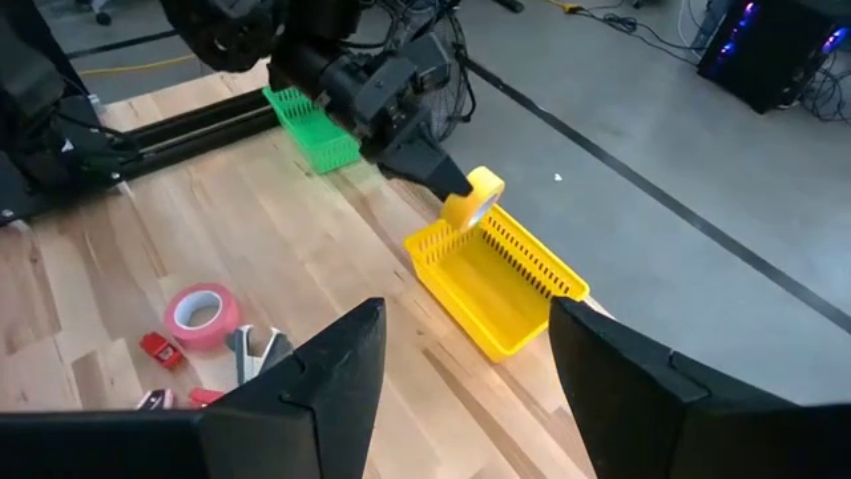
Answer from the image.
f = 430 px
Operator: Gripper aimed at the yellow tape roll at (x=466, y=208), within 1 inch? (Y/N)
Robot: N
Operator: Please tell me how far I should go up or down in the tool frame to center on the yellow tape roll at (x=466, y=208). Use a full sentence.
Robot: The up/down move of the end effector in its own frame that lines it up with the yellow tape roll at (x=466, y=208) is 5.4 centimetres down.
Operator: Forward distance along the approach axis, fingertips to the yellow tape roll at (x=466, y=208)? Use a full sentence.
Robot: Measured along the approach axis, the fingertips are short of the yellow tape roll at (x=466, y=208) by 28.0 centimetres.
